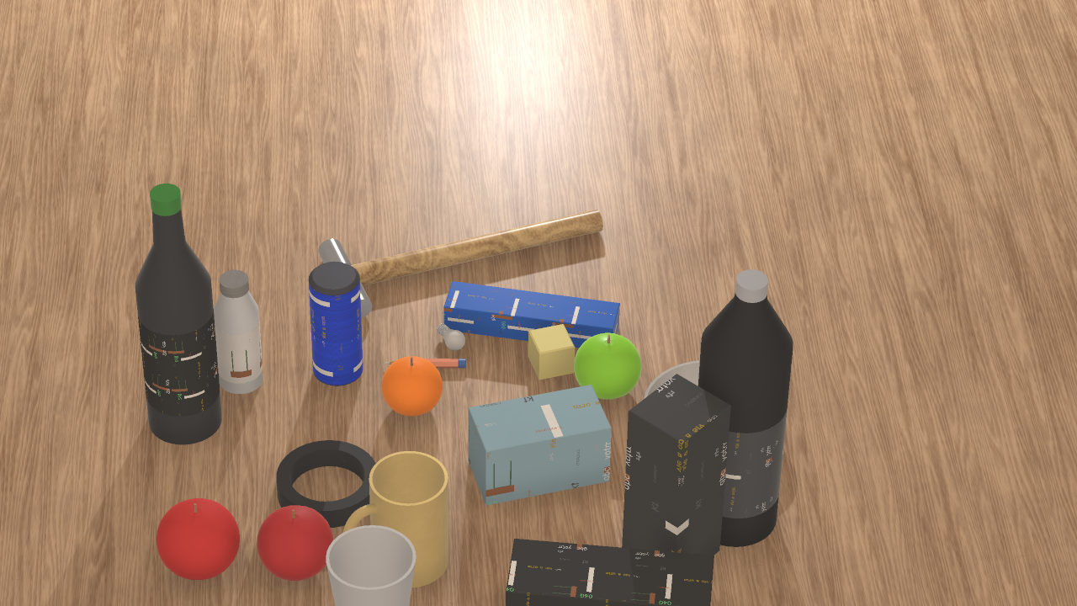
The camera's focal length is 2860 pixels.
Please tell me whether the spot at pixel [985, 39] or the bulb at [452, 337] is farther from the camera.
spot at pixel [985, 39]
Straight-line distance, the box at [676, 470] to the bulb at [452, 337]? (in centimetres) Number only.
43
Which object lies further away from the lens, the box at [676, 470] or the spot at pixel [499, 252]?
spot at pixel [499, 252]
